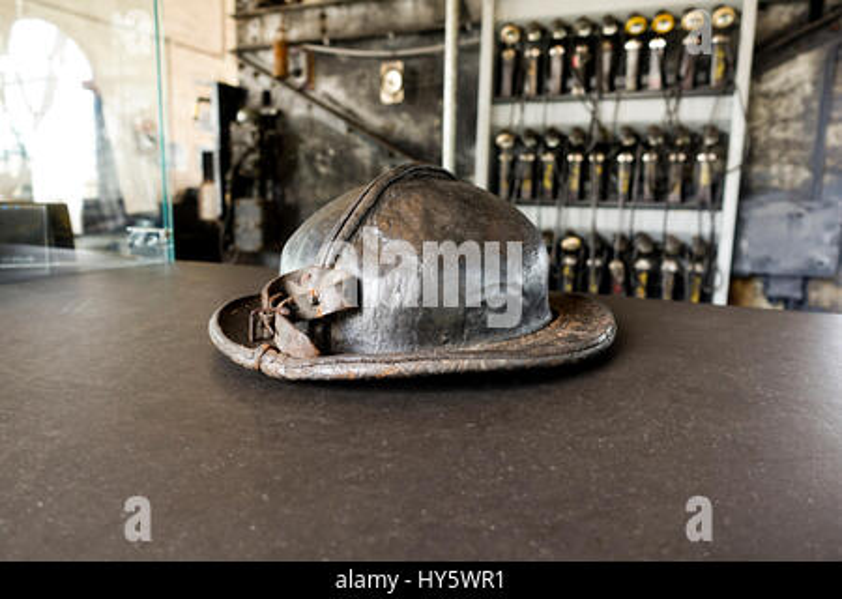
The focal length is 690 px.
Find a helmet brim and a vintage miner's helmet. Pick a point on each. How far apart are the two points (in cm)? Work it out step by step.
Helmet brim: pixel (519, 352), depth ≈ 50.6 cm
Vintage miner's helmet: pixel (412, 289), depth ≈ 50.6 cm
Gap across the image ≈ 9.1 cm
Depth gap = 50.6 - 50.6 = 0.0 cm
Distance = √(gap across the image² + depth gap²) = √(9.1² + 0.0²) = 9.1 cm
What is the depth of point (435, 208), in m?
0.538
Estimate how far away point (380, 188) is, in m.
0.539
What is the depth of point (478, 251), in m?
0.529
